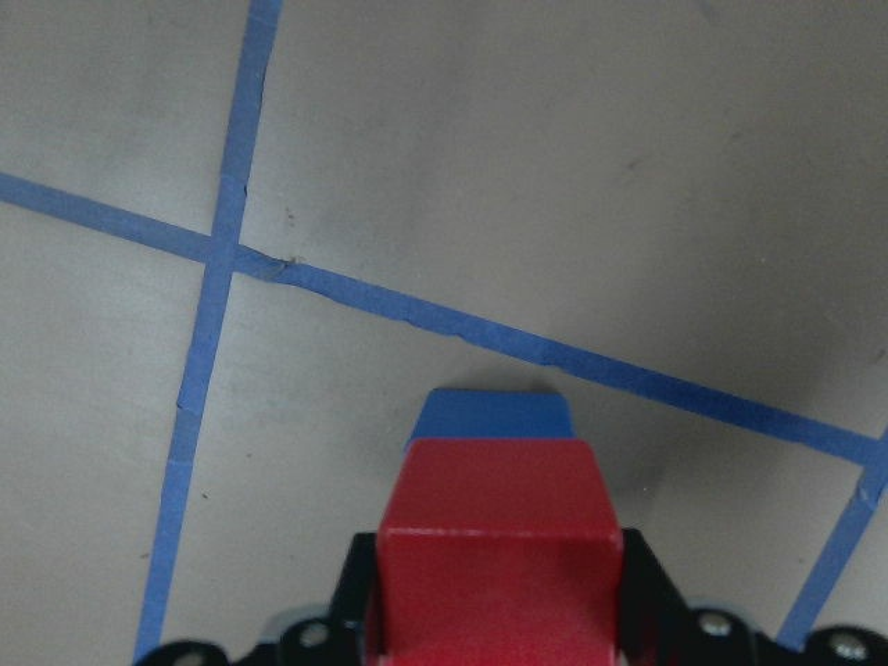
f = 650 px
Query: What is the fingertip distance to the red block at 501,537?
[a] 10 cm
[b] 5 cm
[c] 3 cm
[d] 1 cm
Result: [c]
